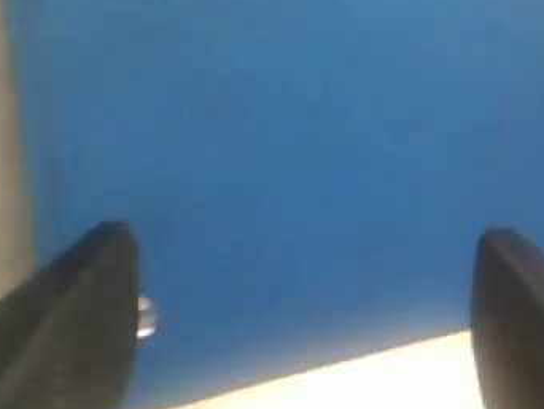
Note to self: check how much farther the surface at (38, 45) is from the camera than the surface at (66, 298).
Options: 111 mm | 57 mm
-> 57 mm
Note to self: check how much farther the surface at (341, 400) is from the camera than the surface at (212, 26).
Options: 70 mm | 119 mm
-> 70 mm
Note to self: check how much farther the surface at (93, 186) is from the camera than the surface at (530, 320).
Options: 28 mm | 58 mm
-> 58 mm
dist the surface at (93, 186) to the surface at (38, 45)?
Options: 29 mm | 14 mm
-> 29 mm
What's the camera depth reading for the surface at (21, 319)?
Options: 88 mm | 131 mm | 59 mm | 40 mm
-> 88 mm
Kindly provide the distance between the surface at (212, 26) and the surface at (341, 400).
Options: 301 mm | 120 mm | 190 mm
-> 120 mm
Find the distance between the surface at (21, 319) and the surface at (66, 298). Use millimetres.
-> 6 mm
